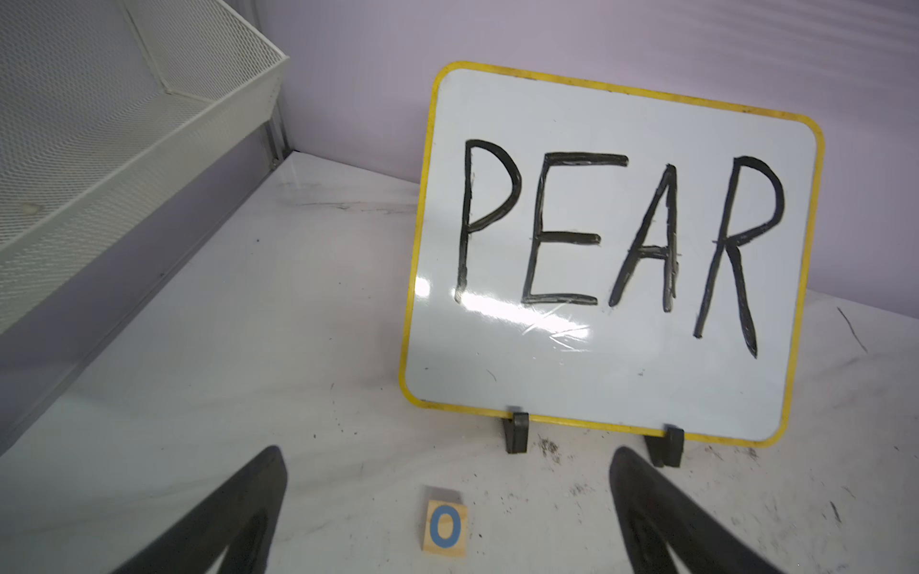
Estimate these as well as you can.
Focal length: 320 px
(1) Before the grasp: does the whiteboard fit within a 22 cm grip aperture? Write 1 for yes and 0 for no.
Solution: 0
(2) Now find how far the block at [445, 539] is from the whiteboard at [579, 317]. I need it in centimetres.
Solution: about 19.1 cm
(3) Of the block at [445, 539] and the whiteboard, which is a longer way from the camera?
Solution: the whiteboard
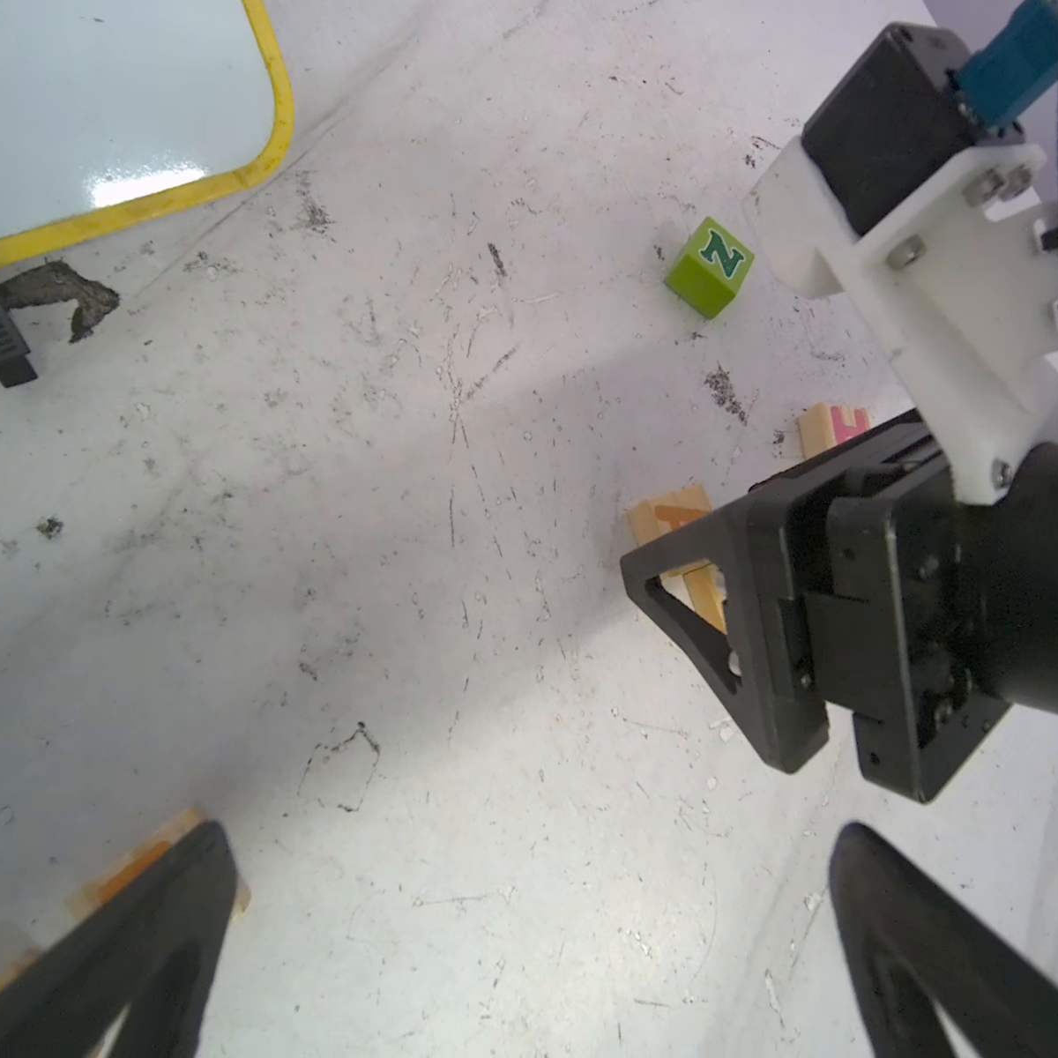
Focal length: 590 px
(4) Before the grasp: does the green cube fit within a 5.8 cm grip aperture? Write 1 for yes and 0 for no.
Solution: 1
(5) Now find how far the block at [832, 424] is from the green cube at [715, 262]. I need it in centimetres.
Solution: about 8.8 cm
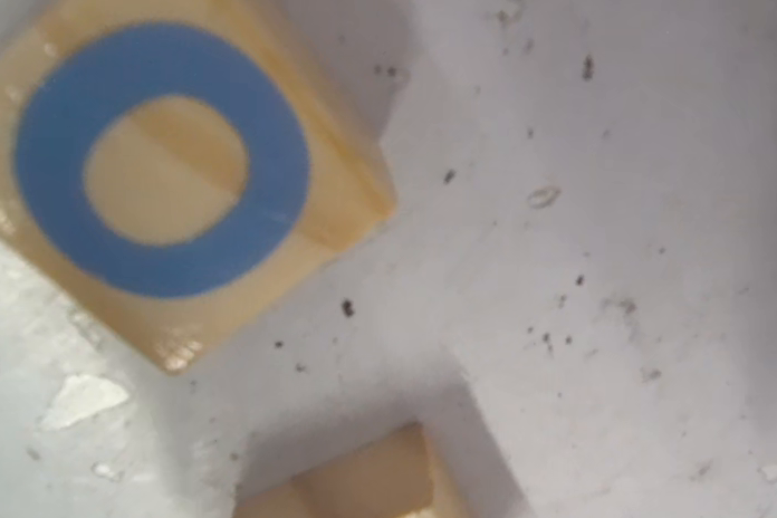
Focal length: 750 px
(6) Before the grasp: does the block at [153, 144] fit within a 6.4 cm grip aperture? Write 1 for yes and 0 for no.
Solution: 1
